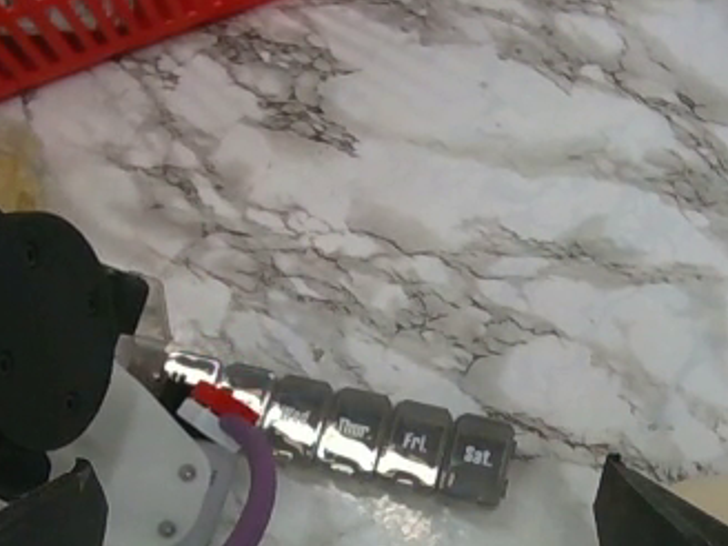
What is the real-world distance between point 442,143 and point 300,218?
8.8 cm

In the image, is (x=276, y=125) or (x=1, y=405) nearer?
(x=1, y=405)

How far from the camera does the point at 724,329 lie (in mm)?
413

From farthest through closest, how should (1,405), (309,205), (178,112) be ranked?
(178,112)
(309,205)
(1,405)

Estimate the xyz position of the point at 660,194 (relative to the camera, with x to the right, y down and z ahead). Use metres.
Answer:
(0.152, -0.040, 0.451)

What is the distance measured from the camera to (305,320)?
1.472 feet

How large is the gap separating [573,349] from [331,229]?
0.466 feet

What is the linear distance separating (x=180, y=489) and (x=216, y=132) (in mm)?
275

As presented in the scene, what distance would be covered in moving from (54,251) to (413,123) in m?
0.311

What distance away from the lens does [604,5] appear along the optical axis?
0.511m

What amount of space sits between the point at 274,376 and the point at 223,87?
19.6 cm

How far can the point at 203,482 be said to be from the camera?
28.7cm

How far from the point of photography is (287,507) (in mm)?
405

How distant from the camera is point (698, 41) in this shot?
1.610 ft

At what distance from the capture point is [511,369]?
1.378 ft

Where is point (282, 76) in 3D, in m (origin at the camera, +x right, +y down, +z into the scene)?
(-0.047, -0.112, 0.523)

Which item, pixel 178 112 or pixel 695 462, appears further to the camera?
pixel 178 112

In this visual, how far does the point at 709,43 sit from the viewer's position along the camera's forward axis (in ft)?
1.604

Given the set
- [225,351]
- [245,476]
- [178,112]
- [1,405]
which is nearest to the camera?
[1,405]

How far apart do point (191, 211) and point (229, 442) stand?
0.226 meters

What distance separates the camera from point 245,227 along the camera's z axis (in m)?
0.480

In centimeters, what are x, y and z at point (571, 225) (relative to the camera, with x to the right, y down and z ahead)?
(10.6, -2.4, 45.1)

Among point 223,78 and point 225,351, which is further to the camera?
point 223,78
